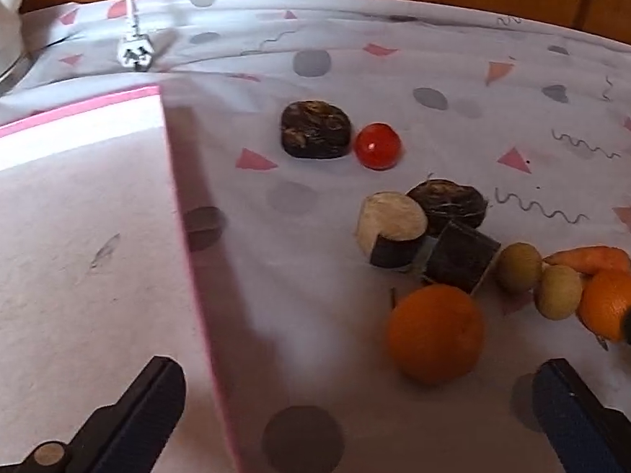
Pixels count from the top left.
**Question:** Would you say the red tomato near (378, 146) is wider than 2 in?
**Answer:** No.

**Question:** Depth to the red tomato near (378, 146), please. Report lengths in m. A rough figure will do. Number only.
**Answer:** 0.26

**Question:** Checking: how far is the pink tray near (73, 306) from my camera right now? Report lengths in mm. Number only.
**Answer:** 172

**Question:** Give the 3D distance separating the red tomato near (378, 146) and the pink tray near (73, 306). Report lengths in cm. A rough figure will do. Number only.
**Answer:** 19

